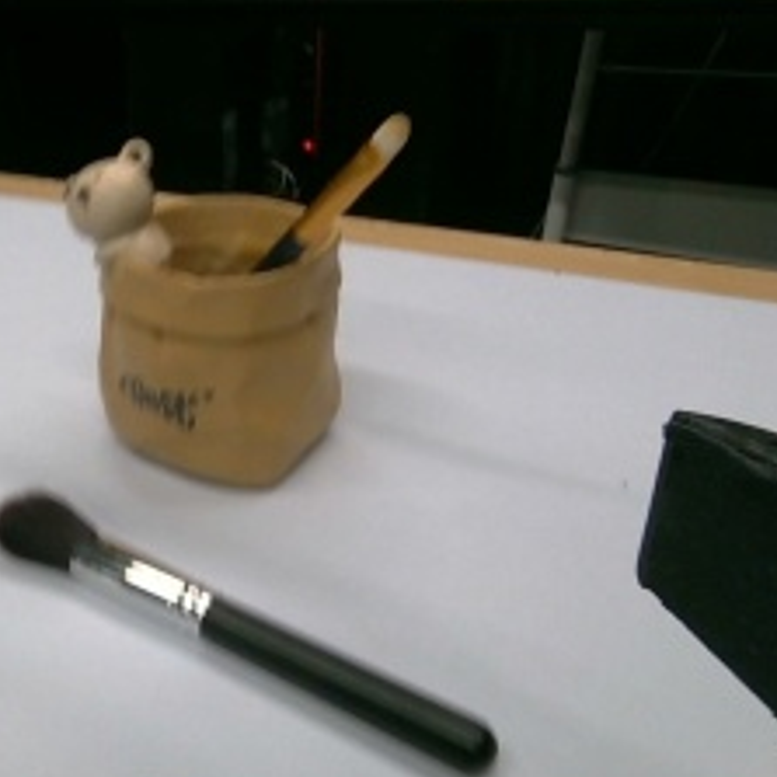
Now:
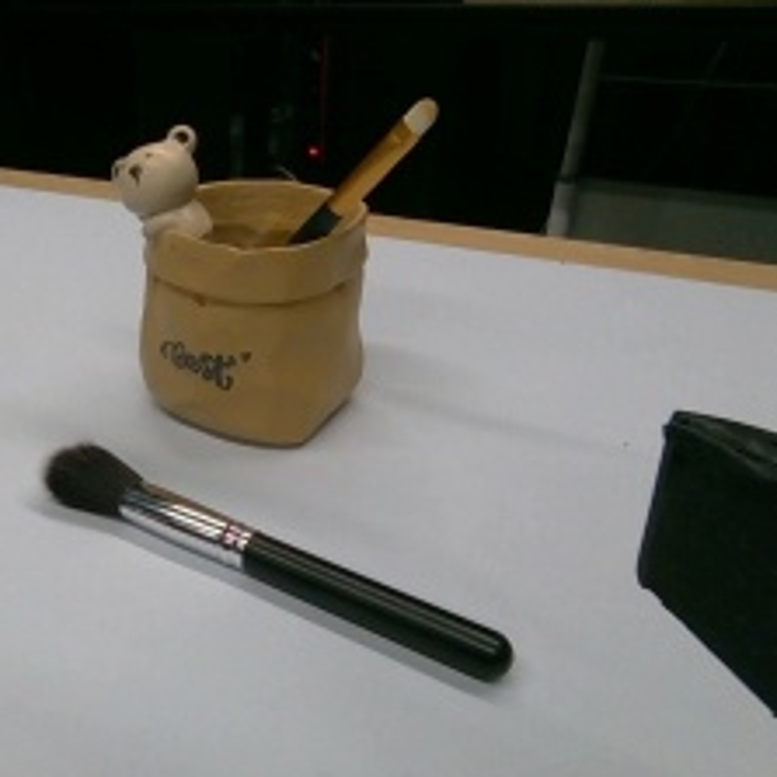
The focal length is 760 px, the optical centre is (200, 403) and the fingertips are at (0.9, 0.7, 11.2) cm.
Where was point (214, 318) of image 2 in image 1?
[174, 353]
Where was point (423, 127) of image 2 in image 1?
[395, 146]
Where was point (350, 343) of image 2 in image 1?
[323, 376]
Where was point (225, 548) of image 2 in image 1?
[182, 617]
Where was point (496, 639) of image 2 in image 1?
[479, 732]
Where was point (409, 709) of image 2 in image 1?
out of view
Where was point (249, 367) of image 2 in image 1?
[212, 406]
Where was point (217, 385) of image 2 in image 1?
[179, 424]
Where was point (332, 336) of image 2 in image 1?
[303, 370]
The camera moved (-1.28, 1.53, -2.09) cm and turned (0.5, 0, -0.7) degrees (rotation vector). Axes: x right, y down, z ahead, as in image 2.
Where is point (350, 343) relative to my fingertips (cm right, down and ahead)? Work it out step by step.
In image 1: (323, 376)
Lens distortion: small
Corrected for the turn = (323, 376) rotated by (-0.5, 0, 0.7) degrees = (323, 384)
Disparity in y = 384 − 343 = 41 px
Pixels from centre = 384 − 403 = -19 px
Depth = (focal length × move down − pixels from centre × move ahead) / disparity = (760 × 1.53 − (-19) × (-2.09)) / 41 = (1162.8 − 39.71) / 41 = 1123.09 / 41 = 27.4 cm
Right of the camera = (x − centre x) × depth / focal length = (350 − 200) × 27.4 / 760 = 5.4 cm
Down from the camera = (y − centre y) × depth / focal length = (343 − 403) × 27.4 / 760 = -2.2 cm
Offset = (right, down, depth) − fingertips = (5.4, -2.2, 27.4) − (0.9, 0.7, 11.2) = (4.5, -2.9, 16.2) cm
If I closed now, would that point be between the fingertips? no
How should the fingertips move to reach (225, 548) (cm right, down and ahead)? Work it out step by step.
In image 1: (182, 617)
Lens distortion: small
Corrected for the turn = (182, 617) rotated by (-0.5, 0, 0.7) degrees = (179, 624)
Disparity in y = 624 − 548 = 76 px
Pixels from centre = 624 − 403 = 221 px
Depth = (focal length × move down − pixels from centre × move ahead) / disparity = (760 × 1.53 − 221 × (-2.09)) / 76 = (1162.8 − (-461.89)) / 76 = 1624.69 / 76 = 21.4 cm
Right of the camera = (x − centre x) × depth / focal length = (225 − 200) × 21.4 / 760 = 0.7 cm
Down from the camera = (y − centre y) × depth / focal length = (548 − 403) × 21.4 / 760 = 4.1 cm
Offset = (right, down, depth) − fingertips = (0.7, 4.1, 21.4) − (0.9, 0.7, 11.2) = (-0.2, 3.4, 10.2) cm
If I closed now, would that point be between the fingertips? no
